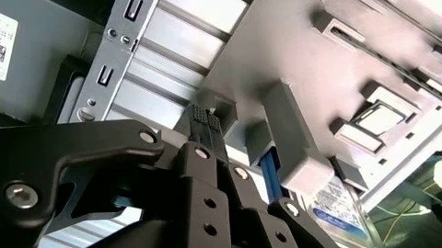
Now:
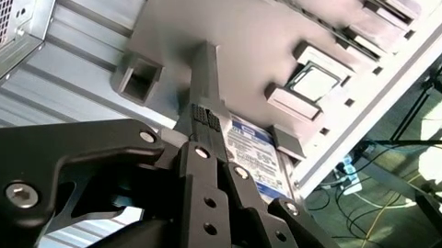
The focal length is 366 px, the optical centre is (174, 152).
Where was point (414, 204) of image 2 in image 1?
[429, 211]
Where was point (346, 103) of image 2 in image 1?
[407, 136]
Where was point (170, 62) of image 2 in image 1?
[243, 99]
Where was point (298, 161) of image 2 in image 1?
[362, 192]
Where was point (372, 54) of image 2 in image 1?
[441, 95]
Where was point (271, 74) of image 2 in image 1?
[337, 110]
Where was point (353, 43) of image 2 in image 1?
[424, 85]
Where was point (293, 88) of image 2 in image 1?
[358, 123]
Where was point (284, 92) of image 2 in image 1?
[351, 127]
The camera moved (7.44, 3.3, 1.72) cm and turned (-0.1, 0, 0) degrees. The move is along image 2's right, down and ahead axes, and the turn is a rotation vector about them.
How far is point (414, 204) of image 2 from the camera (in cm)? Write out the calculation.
Match in image 1: (429, 211)
Lens distortion: small
With the camera's turn undone = (429, 211) rotated by (0.1, 0, 0) degrees = (429, 210)
Disparity in x = 429 - 414 = 15 px
Pixels from centre = 429 - 174 = 255 px
Depth = (focal length × move right - pixels from centre × move ahead) / disparity = (366 × 7.44 - 255 × 1.72) / 15 = (2723.04 - 438.6) / 15 = 2284.44 / 15 = 152.3 cm
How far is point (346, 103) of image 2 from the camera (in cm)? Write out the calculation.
Match in image 1: (407, 136)
Lens distortion: small
With the camera's turn undone = (407, 136) rotated by (0.1, 0, 0) degrees = (407, 135)
Disparity in x = 407 - 346 = 61 px
Pixels from centre = 407 - 174 = 233 px
Depth = (focal length × move right - pixels from centre × move ahead) / disparity = (366 × 7.44 - 233 × 1.72) / 61 = (2723.04 - 400.76) / 61 = 2322.28 / 61 = 38.1 cm
